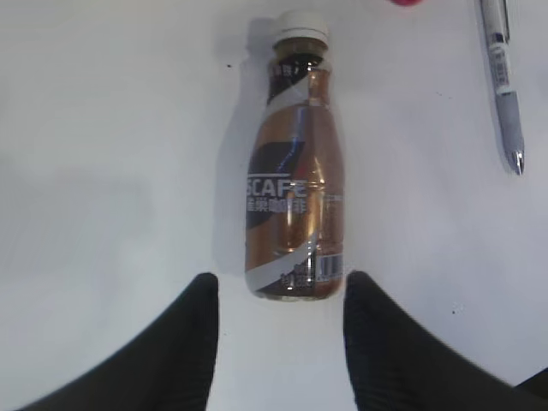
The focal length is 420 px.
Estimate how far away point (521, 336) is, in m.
0.294
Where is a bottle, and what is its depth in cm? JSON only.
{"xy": [295, 175], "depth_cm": 22.5}
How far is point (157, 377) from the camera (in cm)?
7.0
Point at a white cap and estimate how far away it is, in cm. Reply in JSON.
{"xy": [295, 23], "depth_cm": 24.2}
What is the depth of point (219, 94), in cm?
27.9
